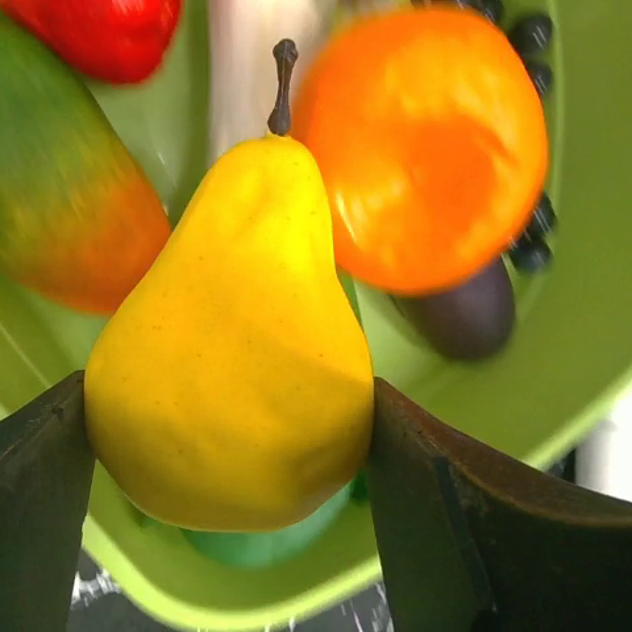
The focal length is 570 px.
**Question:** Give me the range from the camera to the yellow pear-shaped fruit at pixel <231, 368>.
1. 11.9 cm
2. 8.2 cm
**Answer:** 1

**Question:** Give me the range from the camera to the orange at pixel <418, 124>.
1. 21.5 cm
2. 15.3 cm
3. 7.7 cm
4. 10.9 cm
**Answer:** 2

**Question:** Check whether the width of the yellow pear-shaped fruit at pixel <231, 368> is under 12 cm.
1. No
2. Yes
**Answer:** 2

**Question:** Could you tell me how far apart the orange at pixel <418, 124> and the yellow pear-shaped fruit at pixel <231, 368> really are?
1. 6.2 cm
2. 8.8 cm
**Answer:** 2

